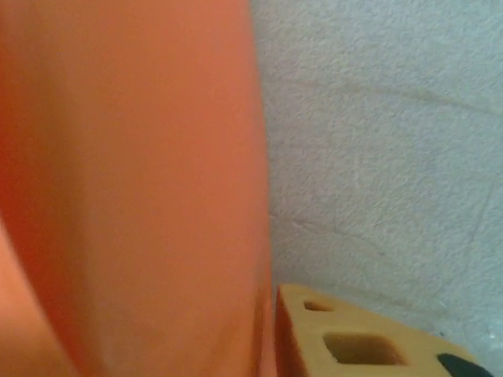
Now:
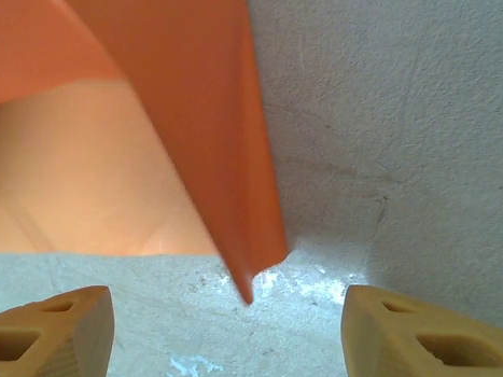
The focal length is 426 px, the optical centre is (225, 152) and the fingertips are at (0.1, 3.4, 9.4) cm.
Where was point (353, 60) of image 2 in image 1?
[418, 188]
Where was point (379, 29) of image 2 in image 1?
[450, 160]
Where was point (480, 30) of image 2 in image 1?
out of view
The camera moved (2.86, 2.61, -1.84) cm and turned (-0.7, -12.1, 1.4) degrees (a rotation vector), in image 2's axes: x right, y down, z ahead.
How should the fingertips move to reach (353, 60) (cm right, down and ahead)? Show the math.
Match in image 1: (418, 188)
Lens distortion: small
Without the rotation = (418, 188) rotated by (0.7, 12.1, -1.4) degrees = (541, 181)
Shift in x = 541 - 353 = 188 px
Pixels from centre = 541 - 225 = 316 px
Depth = (focal length * move right - pixels from centre * move ahead) / shift = (426 * 2.86 - 316 * (-1.84)) / 188 = (1218.36 - (-581.44)) / 188 = 1799.8 / 188 = 9.6 cm
Right of the camera = (x - centre x) * depth / focal length = (353 - 225) * 9.6 / 426 = 2.9 cm
Down from the camera = (y - centre y) * depth / focal length = (60 - 152) * 9.6 / 426 = -2.1 cm
Offset = (right, down, depth) - fingertips = (2.9, -2.1, 9.6) - (0.1, 3.4, 9.4) = (2.8, -5.5, 0.2) cm
If I closed now, would that point be between the fingertips? no
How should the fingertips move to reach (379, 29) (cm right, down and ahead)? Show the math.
Match in image 1: (450, 160)
Lens distortion: small
Without the rotation = (450, 160) rotated by (0.7, 12.1, -1.4) degrees = (582, 148)
Shift in x = 582 - 379 = 203 px
Pixels from centre = 582 - 225 = 357 px
Depth = (focal length * move right - pixels from centre * move ahead) / shift = (426 * 2.86 - 357 * (-1.84)) / 203 = (1218.36 - (-656.88)) / 203 = 1875.24 / 203 = 9.2 cm
Right of the camera = (x - centre x) * depth / focal length = (379 - 225) * 9.2 / 426 = 3.3 cm
Down from the camera = (y - centre y) * depth / focal length = (29 - 152) * 9.2 / 426 = -2.7 cm
Offset = (right, down, depth) - fingertips = (3.3, -2.7, 9.2) - (0.1, 3.4, 9.4) = (3.2, -6.1, -0.2) cm
If I closed now, would that point be between the fingertips? no
